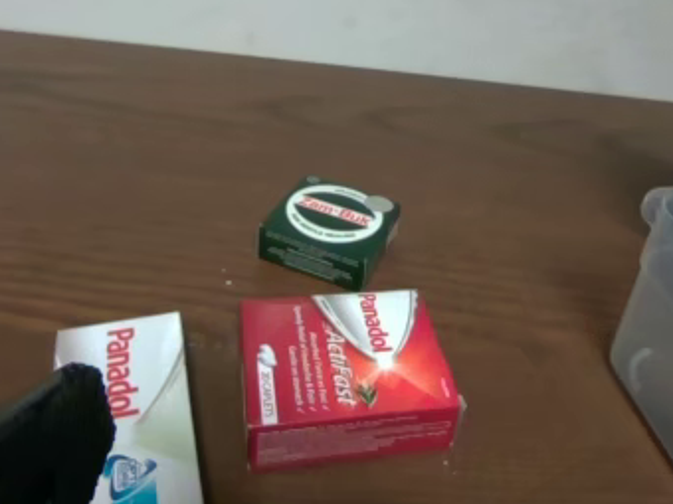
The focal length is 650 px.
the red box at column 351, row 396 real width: 3.4 inches
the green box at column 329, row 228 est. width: 2.7 inches
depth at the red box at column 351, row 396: 10.3 inches
